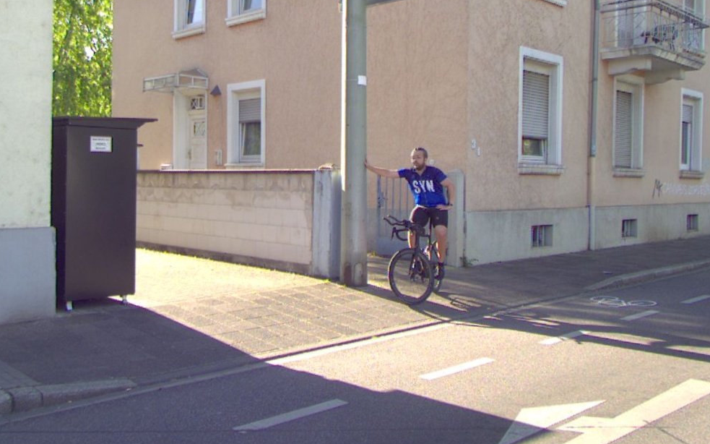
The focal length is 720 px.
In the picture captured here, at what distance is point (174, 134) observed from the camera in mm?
18020

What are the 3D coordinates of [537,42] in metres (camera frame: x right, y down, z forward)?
(3.38, -3.29, 14.24)

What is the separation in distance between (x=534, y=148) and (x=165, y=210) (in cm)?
740

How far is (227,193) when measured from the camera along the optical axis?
37.6 feet

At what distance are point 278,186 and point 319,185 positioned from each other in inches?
33.5

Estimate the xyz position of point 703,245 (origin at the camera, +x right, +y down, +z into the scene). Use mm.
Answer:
(7597, 459, 17631)

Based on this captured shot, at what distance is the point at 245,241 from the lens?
11.2m

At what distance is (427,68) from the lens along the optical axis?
1302 centimetres

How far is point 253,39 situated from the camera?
627 inches

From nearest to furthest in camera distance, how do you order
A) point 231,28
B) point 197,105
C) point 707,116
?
1. point 231,28
2. point 197,105
3. point 707,116

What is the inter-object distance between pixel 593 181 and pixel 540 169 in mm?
2325

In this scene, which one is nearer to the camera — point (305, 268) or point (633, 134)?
point (305, 268)

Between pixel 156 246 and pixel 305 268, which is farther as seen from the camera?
pixel 156 246

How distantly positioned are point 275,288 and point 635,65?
11116mm

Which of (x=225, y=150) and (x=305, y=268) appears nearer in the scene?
(x=305, y=268)

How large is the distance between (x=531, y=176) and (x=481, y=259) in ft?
7.39

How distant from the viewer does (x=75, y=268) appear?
7081 millimetres

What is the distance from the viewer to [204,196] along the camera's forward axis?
11.8m

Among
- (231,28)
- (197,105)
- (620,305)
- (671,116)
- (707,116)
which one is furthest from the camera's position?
(707,116)

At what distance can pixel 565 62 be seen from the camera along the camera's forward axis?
1505 centimetres

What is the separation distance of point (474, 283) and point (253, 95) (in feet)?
25.5

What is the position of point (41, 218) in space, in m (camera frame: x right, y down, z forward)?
(-3.11, -0.02, 6.74)

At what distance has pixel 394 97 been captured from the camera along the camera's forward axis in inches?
534
